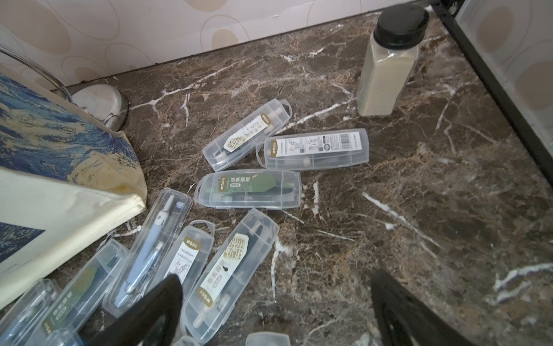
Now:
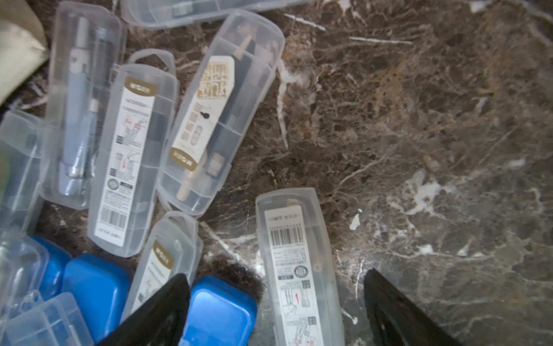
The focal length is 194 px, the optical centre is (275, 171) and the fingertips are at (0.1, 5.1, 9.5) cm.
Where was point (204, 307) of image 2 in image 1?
out of view
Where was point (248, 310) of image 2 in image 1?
out of view
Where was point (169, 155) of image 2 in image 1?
[196, 291]
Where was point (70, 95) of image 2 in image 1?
[148, 237]
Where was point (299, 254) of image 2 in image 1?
out of view
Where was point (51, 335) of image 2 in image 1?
out of view
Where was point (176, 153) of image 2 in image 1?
[202, 291]
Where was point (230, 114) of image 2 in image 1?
[241, 270]
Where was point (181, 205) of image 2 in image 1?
[194, 331]
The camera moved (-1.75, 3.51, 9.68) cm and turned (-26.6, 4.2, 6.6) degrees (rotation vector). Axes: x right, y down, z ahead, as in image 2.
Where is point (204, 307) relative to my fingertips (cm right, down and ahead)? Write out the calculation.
In image 1: out of view, so can't triangulate
Estimated depth ≈ 13.5 cm
Right of the camera ≈ -4.9 cm
Down from the camera ≈ 8.8 cm
Offset = (right, down, depth) - fingertips = (-4.9, 8.8, 13.5) - (0.1, 5.1, 9.5) = (-5.0, 3.7, 4.0) cm
Is that point where the fingertips would close? no
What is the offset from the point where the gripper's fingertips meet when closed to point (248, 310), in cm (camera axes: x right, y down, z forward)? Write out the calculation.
In image 1: out of view, so can't triangulate
Estimated depth ≈ 13.5 cm
Right of the camera ≈ -1.9 cm
Down from the camera ≈ 9.0 cm
Offset = (right, down, depth) - fingertips = (-1.9, 9.0, 13.5) - (0.1, 5.1, 9.5) = (-2.0, 3.9, 4.0) cm
Is that point where the fingertips would close? no
